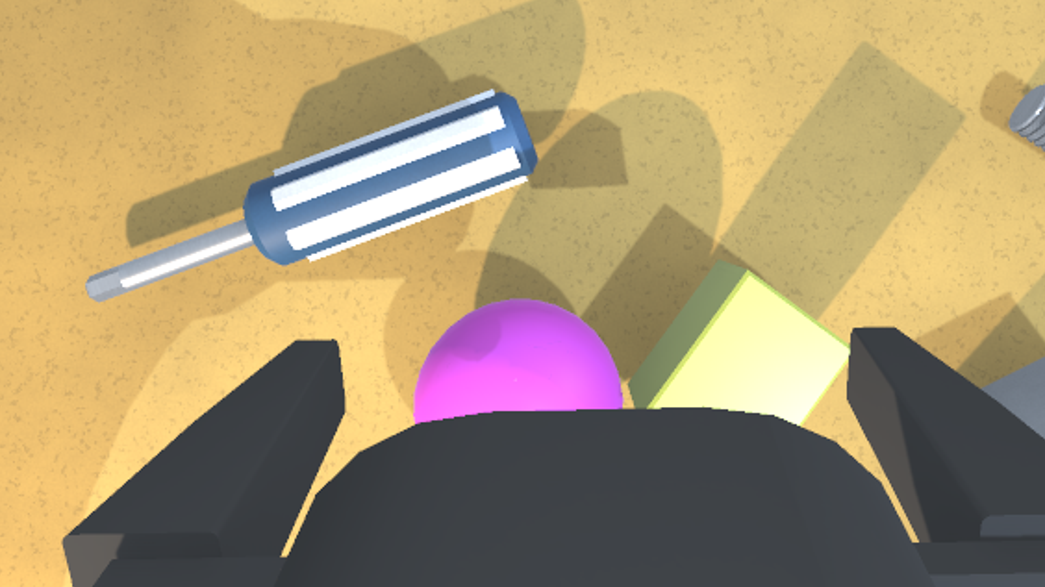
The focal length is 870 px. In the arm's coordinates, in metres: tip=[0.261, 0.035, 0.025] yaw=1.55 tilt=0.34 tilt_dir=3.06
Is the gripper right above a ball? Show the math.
Ball: pixel (516, 363)
Spot straight below the gripper: (585, 302)
Offset right in the image ≈ -0.017 m
Offset up in the image ≈ -0.008 m
Image right, in the arm's axes = (cos(yaw), sin(yaw)) = (cos(1.55), sin(1.55)) = (0.021, 1.000)
Image up, in the arm's axes = (-sin(yaw), cos(yaw)) = (-1.000, 0.021)
Move = offset right × image right + offset up × image up = -0.017 × (0.021, 1.000) + (-0.008) × (-1.000, 0.021) = (0.008, -0.017) m
New position = tip + move = (0.261, 0.035) + (0.008, -0.017) = (0.269, 0.018) m
Length of the move = √(0.008² + (-0.017)²) = 0.019 m
Lined up (within 0.02 m)? 0.019 < 0.02, so yes
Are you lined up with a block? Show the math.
Block: pixel (740, 352)
Spot straight below the gripper: (585, 302)
Offset right in the image ≈ 0.037 m
Offset up in the image ≈ -0.008 m
Image right, in the arm's axes = (cos(yaw), sin(yaw)) = (cos(1.55), sin(1.55)) = (0.021, 1.000)
Image up, in the arm's axes = (-sin(yaw), cos(yaw)) = (-1.000, 0.021)
Move = offset right × image right + offset up × image up = 0.037 × (0.021, 1.000) + (-0.008) × (-1.000, 0.021) = (0.009, 0.037) m
New position = tip + move = (0.261, 0.035) + (0.009, 0.037) = (0.270, 0.072) m
Length of the move = √(0.009² + 0.037²) = 0.038 m
Lined up (within 0.02 m)? 0.038 ≥ 0.02, so no
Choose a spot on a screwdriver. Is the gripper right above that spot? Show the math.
Screwdriver: pixel (358, 191)
Spot straight below the gripper: (585, 302)
Offset right in the image ≈ -0.060 m
Offset up in the image ≈ 0.035 m
Image right, in the arm's axes = (cos(yaw), sin(yaw)) = (cos(1.55), sin(1.55)) = (0.021, 1.000)
Image up, in the arm's axes = (-sin(yaw), cos(yaw)) = (-1.000, 0.021)
Move = offset right × image right + offset up × image up = -0.060 × (0.021, 1.000) + 0.035 × (-1.000, 0.021) = (-0.036, -0.059) m
New position = tip + move = (0.261, 0.035) + (-0.036, -0.059) = (0.225, -0.024) m
Length of the move = √((-0.036)² + (-0.059)²) = 0.069 m
Lined up (within 0.02 m)? 0.069 ≥ 0.02, so no
